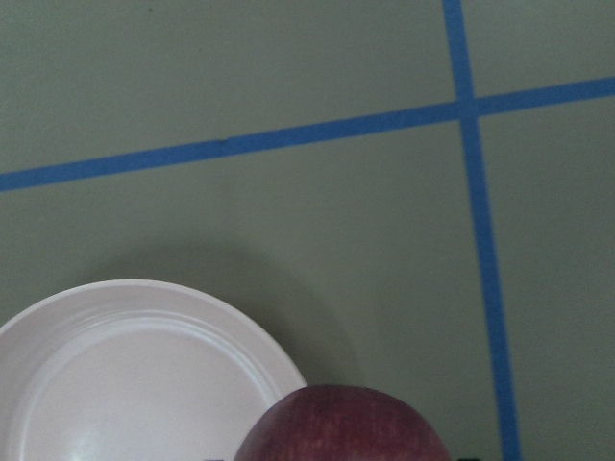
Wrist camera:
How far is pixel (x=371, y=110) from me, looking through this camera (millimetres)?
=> It's about 243 mm away.
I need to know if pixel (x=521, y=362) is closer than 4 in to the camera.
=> No.
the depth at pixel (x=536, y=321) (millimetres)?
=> Estimated at 238 mm.
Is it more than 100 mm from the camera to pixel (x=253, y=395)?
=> Yes.
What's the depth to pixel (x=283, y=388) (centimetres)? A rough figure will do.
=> That's 22 cm.
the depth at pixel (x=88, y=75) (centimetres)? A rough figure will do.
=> Roughly 25 cm.
